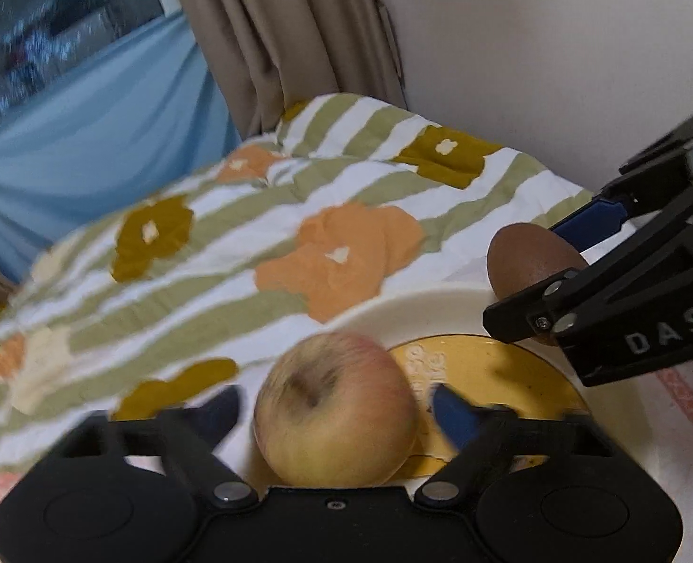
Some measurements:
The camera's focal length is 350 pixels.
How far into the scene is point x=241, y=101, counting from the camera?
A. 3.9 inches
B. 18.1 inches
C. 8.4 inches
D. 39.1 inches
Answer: D
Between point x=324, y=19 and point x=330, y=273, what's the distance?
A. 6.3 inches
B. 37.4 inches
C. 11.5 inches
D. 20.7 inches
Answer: B
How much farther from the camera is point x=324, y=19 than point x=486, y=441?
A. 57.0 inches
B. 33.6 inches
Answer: B
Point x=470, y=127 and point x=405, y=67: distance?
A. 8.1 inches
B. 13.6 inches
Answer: B
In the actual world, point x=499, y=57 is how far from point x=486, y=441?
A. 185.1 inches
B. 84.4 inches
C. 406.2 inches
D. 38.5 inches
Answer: D
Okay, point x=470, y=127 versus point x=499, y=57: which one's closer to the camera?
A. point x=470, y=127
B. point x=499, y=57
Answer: B
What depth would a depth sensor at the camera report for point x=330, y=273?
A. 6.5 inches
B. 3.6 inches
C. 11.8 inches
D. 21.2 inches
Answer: D
